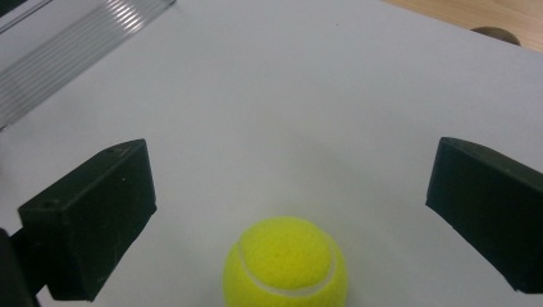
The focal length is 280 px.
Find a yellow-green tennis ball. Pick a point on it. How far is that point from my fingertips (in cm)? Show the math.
Where the fingertips would meet: at (293, 169), depth ≈ 11.2 cm
Yellow-green tennis ball: at (286, 271), depth ≈ 12.4 cm
Forward = object depth - fingertip depth = 12.4 - 11.2 = 1.2 cm
Right of the fingertips ≈ -0.2 cm
Down from the fingertips ≈ 4.7 cm
Straight-line distance = sqrt(forward^2 + right^2 + down^2) = sqrt(1.2^2 + (-0.2)^2 + 4.7^2) = 4.9 cm
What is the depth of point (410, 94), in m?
0.230
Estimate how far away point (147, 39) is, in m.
0.328
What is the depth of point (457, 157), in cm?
7.6
